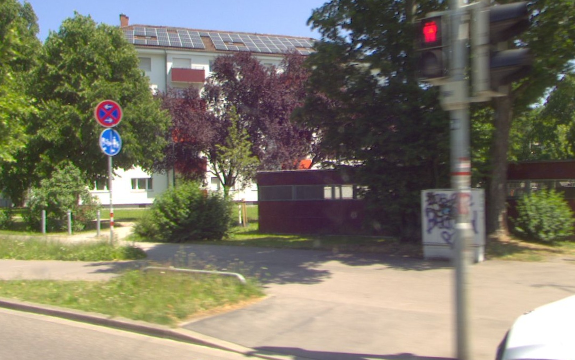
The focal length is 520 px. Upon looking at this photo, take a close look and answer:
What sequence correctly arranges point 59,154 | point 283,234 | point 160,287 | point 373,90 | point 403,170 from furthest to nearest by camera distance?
point 59,154
point 283,234
point 403,170
point 373,90
point 160,287

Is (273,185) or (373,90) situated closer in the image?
(373,90)

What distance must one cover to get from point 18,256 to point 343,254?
7.62 meters

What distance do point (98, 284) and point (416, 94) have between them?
25.8ft

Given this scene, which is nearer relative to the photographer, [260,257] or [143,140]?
[260,257]

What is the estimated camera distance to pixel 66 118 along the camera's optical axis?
2445 cm

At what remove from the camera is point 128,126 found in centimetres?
2503

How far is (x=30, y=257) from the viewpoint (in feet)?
40.0

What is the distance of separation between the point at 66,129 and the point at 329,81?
50.6 feet

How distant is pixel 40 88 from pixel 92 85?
5.44m

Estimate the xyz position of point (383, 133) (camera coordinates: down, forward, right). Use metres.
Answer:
(-1.07, 12.45, 2.31)

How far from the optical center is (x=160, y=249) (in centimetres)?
1352

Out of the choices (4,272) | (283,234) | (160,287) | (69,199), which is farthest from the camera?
(69,199)

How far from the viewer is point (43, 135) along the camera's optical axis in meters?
23.8

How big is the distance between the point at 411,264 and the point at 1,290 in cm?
714

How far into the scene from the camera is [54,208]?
849 inches

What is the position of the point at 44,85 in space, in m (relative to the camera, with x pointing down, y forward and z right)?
(-5.17, 30.09, -13.81)

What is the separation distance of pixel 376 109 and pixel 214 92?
21.5 metres

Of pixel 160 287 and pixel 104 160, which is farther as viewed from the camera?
pixel 104 160

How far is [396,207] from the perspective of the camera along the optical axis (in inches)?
479

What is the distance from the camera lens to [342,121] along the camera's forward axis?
48.2ft

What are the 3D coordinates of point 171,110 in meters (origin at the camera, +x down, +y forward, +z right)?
(-4.18, 32.78, -7.20)

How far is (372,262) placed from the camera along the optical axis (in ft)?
33.9
